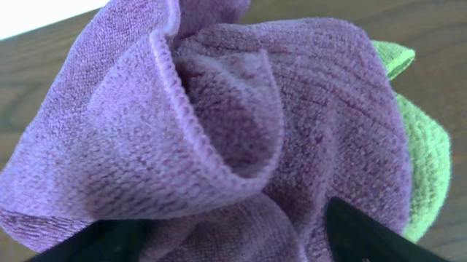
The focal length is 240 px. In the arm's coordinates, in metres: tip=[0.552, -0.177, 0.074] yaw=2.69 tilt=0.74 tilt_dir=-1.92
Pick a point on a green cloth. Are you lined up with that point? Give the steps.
Green cloth: pixel (422, 167)
Spot straight below the gripper: (230, 216)
Gap right in the picture ≈ 0.094 m
Gap up in the picture ≈ 0.022 m
Picture right, in the arm's axes = (cos(yaw), sin(yaw)) = (cos(2.69), sin(2.69)) = (-0.900, 0.436)
Picture up, in the arm's axes = (-sin(yaw), cos(yaw)) = (-0.436, -0.900)
Move = gap right × picture right + gap up × picture up = 0.094 × (-0.900, 0.436) + 0.022 × (-0.436, -0.900) = (-0.094, 0.021) m
Target = tip + move = (0.552, -0.177) + (-0.094, 0.021) = (0.458, -0.156) m
Length of the move = √((-0.094)² + 0.021²) = 0.096 m
Lined up (within 0.02 m)? 0.096 ≥ 0.02, so no
